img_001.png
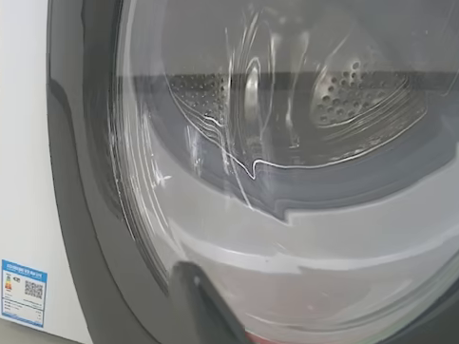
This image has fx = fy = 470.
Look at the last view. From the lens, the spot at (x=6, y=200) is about 545 millimeters away.
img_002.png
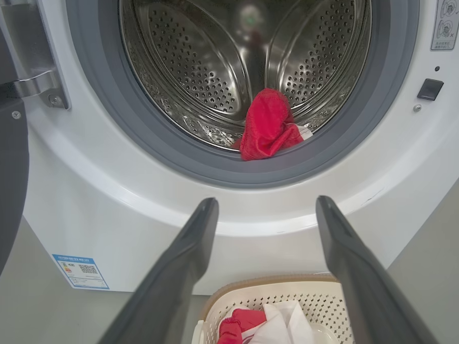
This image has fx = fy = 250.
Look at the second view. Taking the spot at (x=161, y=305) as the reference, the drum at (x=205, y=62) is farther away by 570 millimeters.
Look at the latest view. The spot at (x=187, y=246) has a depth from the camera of 82 millimeters.
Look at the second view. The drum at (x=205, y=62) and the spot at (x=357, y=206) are 501 millimeters apart.
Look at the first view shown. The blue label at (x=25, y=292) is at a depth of 609 millimeters.
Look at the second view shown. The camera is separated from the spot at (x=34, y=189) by 373 millimeters.
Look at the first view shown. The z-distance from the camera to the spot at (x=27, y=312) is 623 millimeters.
